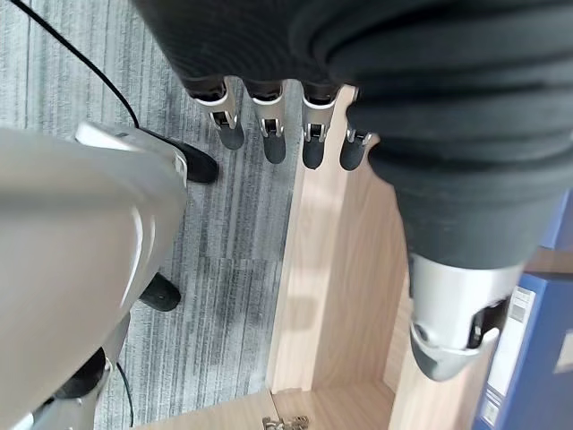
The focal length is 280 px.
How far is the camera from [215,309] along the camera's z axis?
2.153 ft

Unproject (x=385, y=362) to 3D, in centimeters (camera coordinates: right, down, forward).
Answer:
(24.9, 35.7, 76.0)

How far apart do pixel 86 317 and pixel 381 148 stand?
0.180 meters

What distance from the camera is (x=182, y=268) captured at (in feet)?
2.012

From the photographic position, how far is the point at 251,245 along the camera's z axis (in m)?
0.655

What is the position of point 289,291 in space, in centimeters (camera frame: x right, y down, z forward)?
(-0.9, 13.6, 61.9)

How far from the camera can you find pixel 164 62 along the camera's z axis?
0.520 meters

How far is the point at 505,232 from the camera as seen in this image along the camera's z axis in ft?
0.169

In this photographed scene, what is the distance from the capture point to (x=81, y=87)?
1.603 ft

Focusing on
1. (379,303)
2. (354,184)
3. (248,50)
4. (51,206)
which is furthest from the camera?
(379,303)

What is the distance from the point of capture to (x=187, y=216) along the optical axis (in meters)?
0.595

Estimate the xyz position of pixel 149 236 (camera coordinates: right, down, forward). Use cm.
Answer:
(-10.7, 0.4, 20.8)

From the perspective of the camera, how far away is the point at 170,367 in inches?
25.45

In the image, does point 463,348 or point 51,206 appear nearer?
point 463,348

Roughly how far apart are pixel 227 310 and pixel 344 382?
1.159 feet

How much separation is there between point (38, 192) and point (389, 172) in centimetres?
15.8

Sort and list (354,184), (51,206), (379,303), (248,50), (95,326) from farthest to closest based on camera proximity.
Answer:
(379,303), (354,184), (95,326), (51,206), (248,50)

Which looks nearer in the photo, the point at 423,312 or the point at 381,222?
the point at 423,312

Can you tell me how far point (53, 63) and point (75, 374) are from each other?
51.0cm

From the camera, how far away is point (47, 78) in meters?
0.470

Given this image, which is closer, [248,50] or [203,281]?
[248,50]

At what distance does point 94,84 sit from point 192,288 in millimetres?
428

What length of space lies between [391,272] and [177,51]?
0.704m
